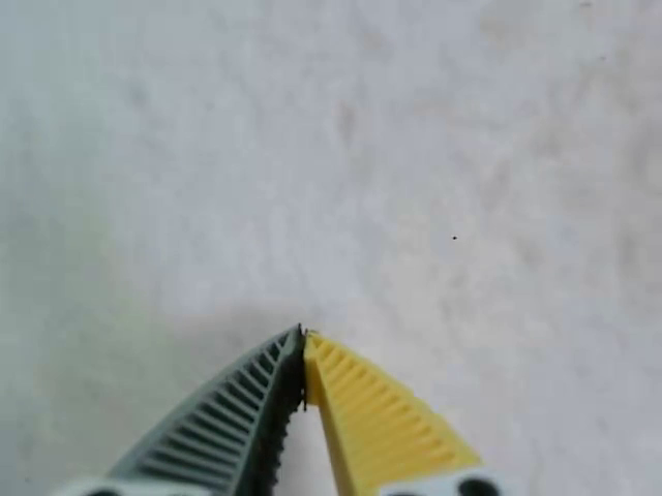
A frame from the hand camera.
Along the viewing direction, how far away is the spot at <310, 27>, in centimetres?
It's roughly 16.5 cm from the lens.
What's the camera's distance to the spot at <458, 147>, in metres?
0.152 m.
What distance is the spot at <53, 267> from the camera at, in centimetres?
It's 15.6 cm away.
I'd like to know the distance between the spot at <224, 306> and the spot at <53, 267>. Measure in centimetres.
I'd say 6.0 cm.
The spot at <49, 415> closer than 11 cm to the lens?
No
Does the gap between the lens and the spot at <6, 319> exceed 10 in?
No
